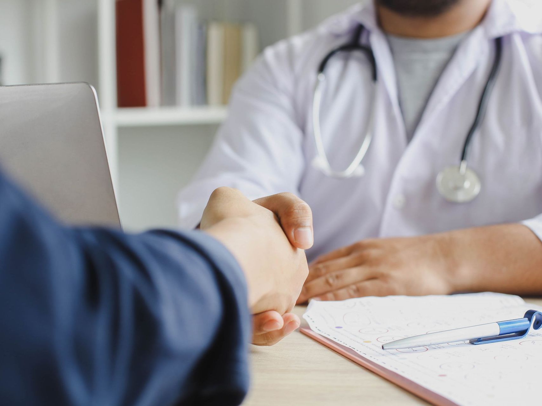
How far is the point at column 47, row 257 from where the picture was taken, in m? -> The depth is 0.64 m.
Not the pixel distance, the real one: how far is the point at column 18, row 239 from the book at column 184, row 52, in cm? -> Straight line: 128 cm.
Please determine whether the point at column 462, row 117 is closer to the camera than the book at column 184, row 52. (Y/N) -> Y
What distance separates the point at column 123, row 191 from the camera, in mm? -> Maybe 2097 mm.
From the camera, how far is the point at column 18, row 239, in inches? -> 25 in.
